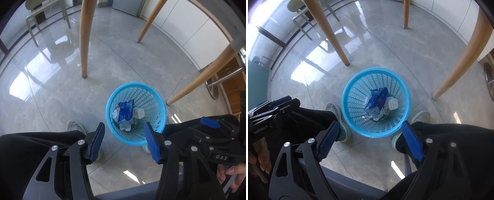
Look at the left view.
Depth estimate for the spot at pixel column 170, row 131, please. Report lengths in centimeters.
Roughly 41.9 centimeters from the viewpoint.
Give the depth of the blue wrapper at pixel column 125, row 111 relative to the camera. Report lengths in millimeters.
Around 493 millimeters.
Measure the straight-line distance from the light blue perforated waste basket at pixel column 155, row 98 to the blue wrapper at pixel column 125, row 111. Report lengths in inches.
It's about 6.6 inches.
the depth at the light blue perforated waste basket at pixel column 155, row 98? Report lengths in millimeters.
The light blue perforated waste basket at pixel column 155, row 98 sits about 440 millimeters away.
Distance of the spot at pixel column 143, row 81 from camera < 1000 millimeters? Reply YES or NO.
YES
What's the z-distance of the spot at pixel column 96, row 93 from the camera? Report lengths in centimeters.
Its depth is about 61.6 centimeters.
